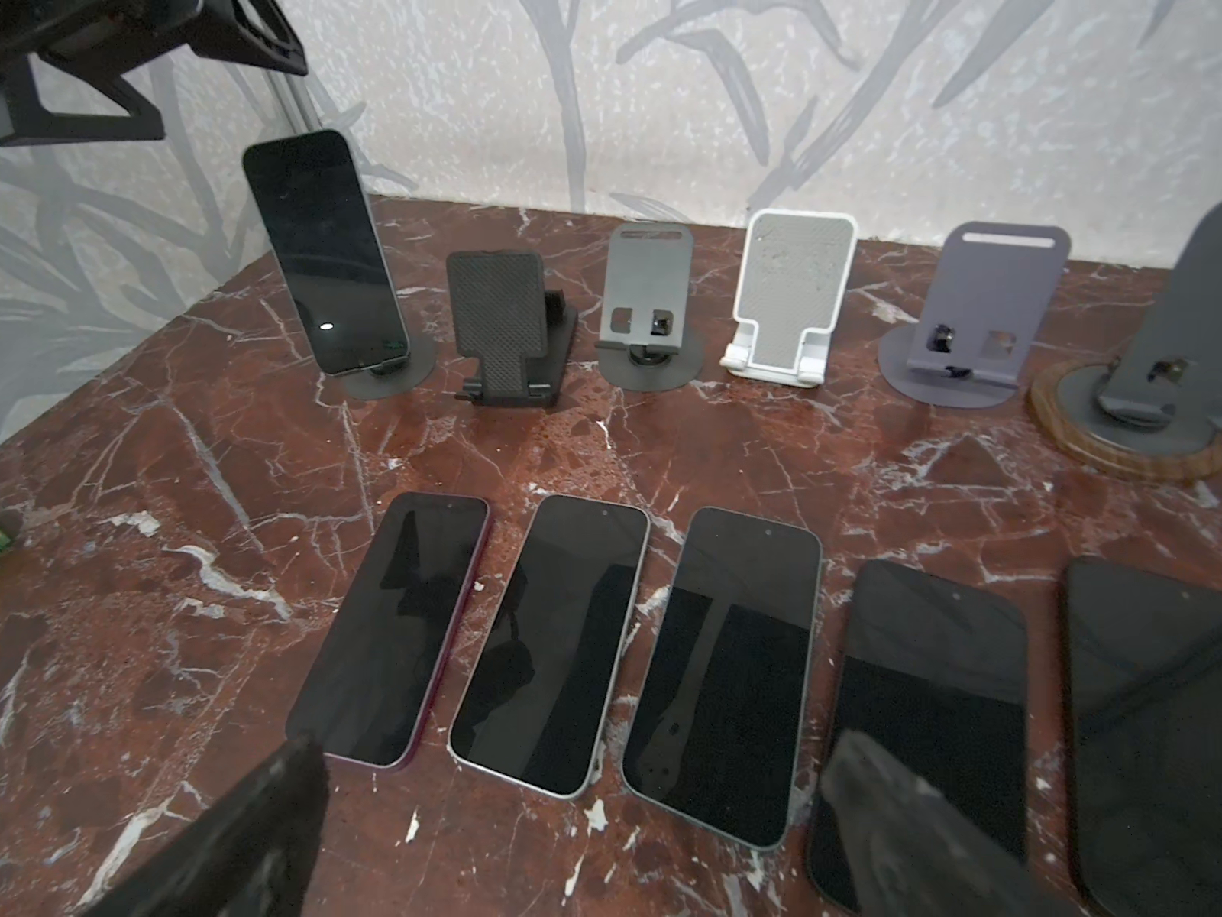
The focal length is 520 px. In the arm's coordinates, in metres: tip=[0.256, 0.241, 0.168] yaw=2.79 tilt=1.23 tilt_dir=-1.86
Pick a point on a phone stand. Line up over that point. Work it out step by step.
Phone stand: at (370, 384)
Going straight down, the gripper lands at: (630, 879)
Gap right in the image ≈ -0.192 m
Gap up in the image ≈ 0.316 m
Image right, in the arm's axes = (cos(yaw), sin(yaw)) = (cos(2.79), sin(2.79)) = (-0.939, 0.344)
Image up, in the arm's axes = (-sin(yaw), cos(yaw)) = (-0.344, -0.939)
Move = gap right × image right + gap up × image up = -0.192 × (-0.939, 0.344) + 0.316 × (-0.344, -0.939) = (0.072, -0.363) m
New position = tip + move = (0.256, 0.241) + (0.072, -0.363) = (0.328, -0.122) m
Distance to move = √(0.072² + (-0.363)²) = 0.370 m
Already lined up (within 0.02 m)? 0.370 ≥ 0.02, so no
